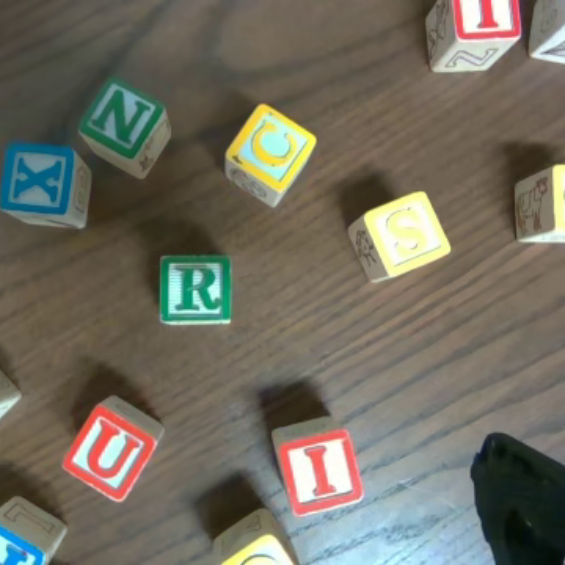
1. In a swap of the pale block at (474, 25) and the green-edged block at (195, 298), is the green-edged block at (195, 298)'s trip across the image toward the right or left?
Right
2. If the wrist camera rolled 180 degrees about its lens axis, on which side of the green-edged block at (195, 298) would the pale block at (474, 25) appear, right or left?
Left
